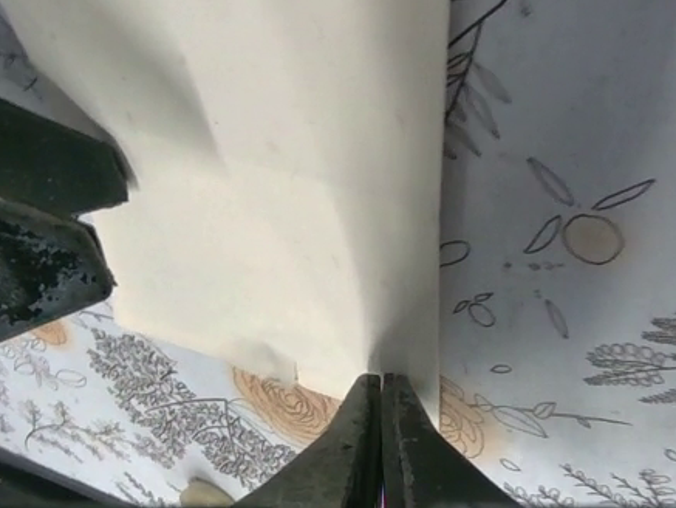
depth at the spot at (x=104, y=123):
0.148 metres
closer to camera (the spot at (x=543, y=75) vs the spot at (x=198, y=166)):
The spot at (x=543, y=75)
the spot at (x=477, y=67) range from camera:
0.097 metres
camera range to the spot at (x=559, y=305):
0.113 metres
